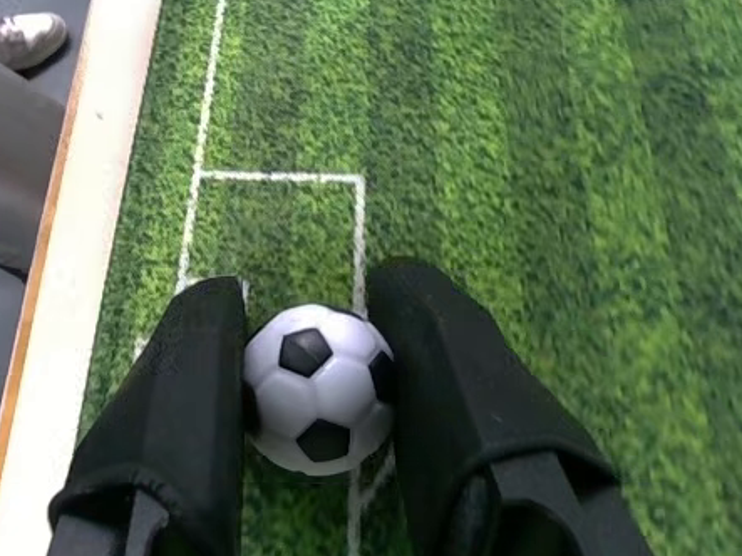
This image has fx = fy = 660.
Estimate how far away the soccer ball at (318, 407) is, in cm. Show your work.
Real span ≈ 2.1 cm
Edges: (318, 305), (318, 476)
Span in pixels = 476 − 305 = 171 px
Distance from the camera = focal length × real span ÷ span in pixels = 660 × 2.1 ÷ 171 = 8.1 cm
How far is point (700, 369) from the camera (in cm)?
9.4
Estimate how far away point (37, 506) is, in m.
0.10
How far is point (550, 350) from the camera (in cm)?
9.8
